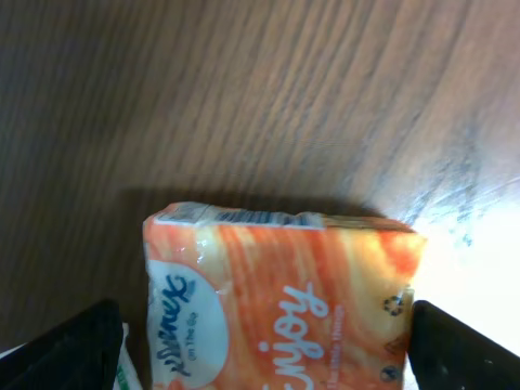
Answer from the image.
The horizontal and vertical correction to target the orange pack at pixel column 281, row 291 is 1 centimetre right and 1 centimetre up.
